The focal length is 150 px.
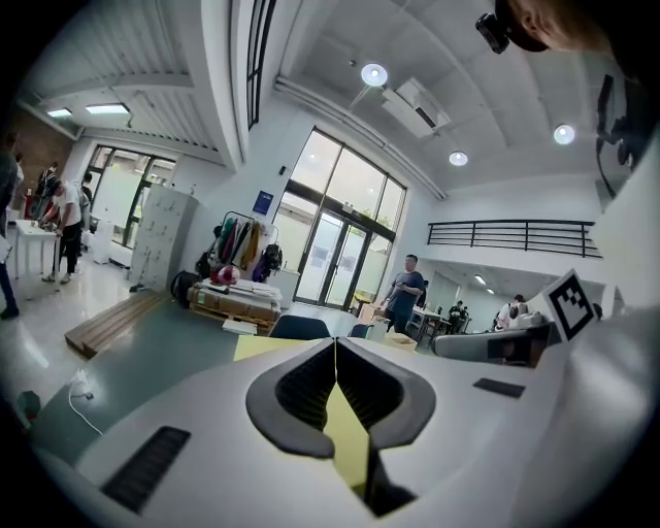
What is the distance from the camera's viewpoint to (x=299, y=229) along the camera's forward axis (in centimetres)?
353.7

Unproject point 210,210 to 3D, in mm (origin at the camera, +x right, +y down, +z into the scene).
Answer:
(-2324, -1002, 2482)

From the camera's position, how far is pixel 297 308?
10.659ft

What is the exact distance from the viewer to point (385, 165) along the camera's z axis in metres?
4.12

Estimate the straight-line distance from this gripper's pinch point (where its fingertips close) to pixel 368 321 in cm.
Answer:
369.7

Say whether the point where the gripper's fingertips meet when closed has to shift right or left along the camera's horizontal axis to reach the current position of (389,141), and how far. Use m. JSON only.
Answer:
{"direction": "right", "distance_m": 1.519}

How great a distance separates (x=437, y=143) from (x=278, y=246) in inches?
195.52

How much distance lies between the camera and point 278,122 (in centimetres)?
275.1

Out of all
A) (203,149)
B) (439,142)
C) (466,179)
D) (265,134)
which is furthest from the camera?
(466,179)

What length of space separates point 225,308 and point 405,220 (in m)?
4.97

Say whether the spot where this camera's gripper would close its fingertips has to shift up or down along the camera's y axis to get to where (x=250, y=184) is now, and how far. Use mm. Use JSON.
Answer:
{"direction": "up", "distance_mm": 1638}

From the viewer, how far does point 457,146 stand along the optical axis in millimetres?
2952

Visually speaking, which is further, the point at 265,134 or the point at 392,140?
the point at 392,140

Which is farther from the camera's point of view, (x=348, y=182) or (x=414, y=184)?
(x=414, y=184)

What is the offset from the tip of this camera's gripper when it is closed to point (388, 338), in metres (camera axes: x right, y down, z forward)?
(0.318, 0.387, 0.713)

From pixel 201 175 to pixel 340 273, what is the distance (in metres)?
3.87

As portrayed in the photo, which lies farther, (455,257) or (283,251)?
(455,257)

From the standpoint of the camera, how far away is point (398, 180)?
15.102 ft

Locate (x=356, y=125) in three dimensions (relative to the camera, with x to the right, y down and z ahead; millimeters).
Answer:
(611, -3447, 3131)

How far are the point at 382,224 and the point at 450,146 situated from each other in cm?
304.3

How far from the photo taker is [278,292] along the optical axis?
91.24 inches

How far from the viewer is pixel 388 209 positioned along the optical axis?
4571 millimetres

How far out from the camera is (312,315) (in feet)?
10.37

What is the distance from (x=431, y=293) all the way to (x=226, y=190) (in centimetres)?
684.5

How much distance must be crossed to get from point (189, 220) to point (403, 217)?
5477 millimetres

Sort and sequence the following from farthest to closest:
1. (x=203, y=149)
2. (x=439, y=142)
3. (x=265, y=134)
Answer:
(x=439, y=142) → (x=265, y=134) → (x=203, y=149)

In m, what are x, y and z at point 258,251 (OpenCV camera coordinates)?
(-1.324, -0.213, 2.656)
